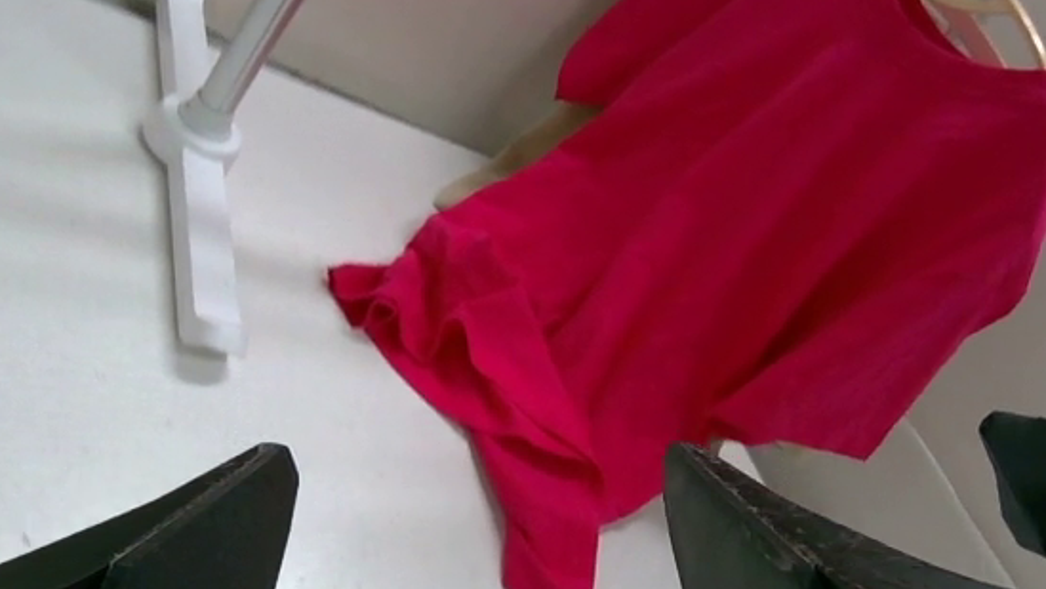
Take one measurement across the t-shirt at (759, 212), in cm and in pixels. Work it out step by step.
Real size: about 47.1 cm
Edge pixels: (486, 470), (943, 39)
Apparent size = sqrt((943 - 486)^2 + (470 - 39)^2) = 628 px
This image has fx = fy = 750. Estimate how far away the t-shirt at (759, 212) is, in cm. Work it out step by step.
Depth = focal length * real size / apparent size = 750 * 47.1 / 628 = 56.2 cm
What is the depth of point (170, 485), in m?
0.363
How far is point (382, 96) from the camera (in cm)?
75.8
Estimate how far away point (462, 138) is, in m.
0.845
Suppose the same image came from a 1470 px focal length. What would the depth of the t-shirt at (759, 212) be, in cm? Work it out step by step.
Depth = focal length * real size / apparent size = 1470 * 47.1 / 628 = 110.2 cm
